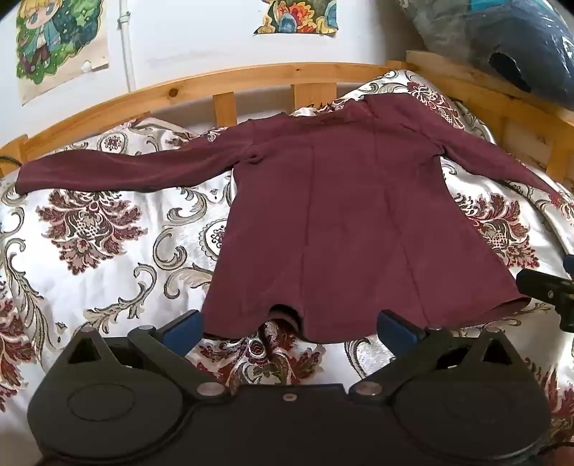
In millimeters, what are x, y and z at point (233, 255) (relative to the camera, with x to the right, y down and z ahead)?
(-65, 7, 306)

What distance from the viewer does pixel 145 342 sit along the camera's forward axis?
0.253 ft

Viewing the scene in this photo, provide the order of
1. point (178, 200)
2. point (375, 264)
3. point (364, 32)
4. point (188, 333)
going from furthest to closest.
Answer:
point (364, 32) → point (178, 200) → point (375, 264) → point (188, 333)

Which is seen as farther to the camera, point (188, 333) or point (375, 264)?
point (375, 264)

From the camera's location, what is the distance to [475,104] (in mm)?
470

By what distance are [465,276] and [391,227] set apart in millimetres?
114

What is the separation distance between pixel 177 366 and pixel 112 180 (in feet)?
1.314

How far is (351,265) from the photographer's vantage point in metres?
0.290

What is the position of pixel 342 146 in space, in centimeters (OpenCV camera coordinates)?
(9.1, -17.7, 44.0)

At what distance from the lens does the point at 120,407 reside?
47mm

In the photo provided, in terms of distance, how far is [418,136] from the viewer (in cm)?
43.3

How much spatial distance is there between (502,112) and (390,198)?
0.420 m

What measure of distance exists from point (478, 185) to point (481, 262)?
170mm

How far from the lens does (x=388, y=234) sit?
31.9 centimetres

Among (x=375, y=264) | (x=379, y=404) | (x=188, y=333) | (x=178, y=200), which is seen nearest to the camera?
(x=379, y=404)

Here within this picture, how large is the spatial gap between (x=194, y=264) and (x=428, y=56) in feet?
2.593

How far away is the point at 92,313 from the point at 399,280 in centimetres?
32.8

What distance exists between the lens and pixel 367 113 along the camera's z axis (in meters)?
0.491

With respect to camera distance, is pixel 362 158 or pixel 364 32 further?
pixel 364 32

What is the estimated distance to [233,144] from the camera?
0.465 m

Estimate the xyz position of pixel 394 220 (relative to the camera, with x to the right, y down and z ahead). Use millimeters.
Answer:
(137, -37, 336)

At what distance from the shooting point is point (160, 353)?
7.3cm
